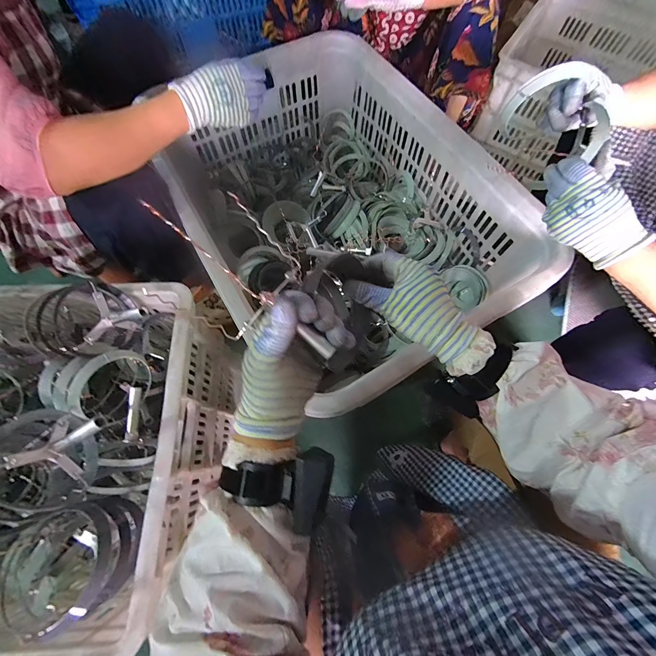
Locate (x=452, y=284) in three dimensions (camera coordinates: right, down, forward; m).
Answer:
(0.312, -0.107, 0.755)

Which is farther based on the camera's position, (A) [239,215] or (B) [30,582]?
(A) [239,215]

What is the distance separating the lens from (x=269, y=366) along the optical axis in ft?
0.84

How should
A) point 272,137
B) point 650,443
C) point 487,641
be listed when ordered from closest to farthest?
point 487,641
point 650,443
point 272,137

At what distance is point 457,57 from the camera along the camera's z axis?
27.49 inches

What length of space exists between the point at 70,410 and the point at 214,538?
264 millimetres

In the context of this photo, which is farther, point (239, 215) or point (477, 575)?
point (239, 215)

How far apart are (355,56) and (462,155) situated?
40.1 centimetres

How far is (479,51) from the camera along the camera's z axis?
0.69m

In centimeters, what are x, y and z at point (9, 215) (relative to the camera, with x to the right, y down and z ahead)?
(-59.6, -21.0, 56.6)

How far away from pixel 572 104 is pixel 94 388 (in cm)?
84.8

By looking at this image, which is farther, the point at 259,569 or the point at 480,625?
the point at 259,569

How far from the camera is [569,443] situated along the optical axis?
28.6 centimetres

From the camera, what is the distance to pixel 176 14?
0.97 m

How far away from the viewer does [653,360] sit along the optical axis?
38.8 cm

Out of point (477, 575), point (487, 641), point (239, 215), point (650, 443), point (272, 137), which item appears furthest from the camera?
point (272, 137)

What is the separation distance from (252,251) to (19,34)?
47.6 centimetres

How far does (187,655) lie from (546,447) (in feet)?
1.17

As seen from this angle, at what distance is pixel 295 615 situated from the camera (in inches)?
9.91

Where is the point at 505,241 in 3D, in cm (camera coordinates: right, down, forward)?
(37.0, -18.1, 63.1)

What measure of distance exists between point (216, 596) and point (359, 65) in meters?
1.03

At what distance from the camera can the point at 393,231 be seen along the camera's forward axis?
31.10 inches

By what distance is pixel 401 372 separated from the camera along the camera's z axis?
0.44 m
